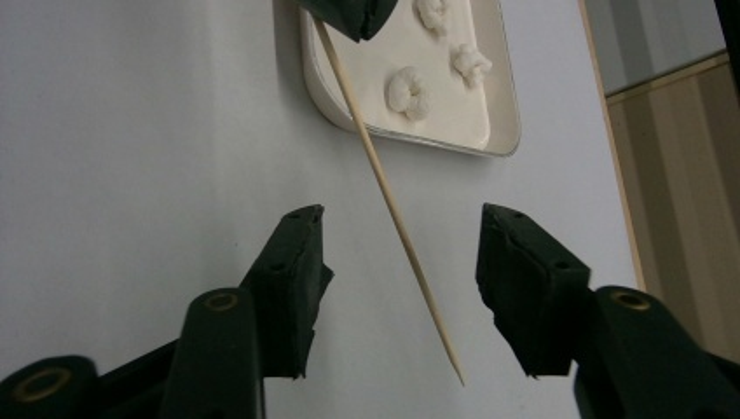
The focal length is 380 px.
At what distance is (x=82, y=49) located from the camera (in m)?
0.110

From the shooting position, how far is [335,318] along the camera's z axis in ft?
0.483

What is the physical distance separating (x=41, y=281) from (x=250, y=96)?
0.086m

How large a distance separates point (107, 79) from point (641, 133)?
1565 millimetres

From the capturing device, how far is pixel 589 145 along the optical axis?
14.13 inches

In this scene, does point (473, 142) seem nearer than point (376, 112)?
No

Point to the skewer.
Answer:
(393, 205)

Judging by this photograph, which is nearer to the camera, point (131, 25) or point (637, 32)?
point (131, 25)

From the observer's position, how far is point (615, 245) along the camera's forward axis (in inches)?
13.97

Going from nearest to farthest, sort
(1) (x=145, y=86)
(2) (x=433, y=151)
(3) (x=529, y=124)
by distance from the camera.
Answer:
(1) (x=145, y=86), (2) (x=433, y=151), (3) (x=529, y=124)

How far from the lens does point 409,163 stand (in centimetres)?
19.3

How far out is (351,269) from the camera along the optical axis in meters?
0.157

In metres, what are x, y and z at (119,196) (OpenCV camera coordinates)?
(-0.072, -0.004, 0.109)

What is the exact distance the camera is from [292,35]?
0.524ft

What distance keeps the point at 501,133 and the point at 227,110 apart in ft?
0.550

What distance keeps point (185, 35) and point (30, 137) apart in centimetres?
5.8

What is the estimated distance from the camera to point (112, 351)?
3.96 inches

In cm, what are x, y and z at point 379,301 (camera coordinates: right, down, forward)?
(0.4, 3.9, 16.3)
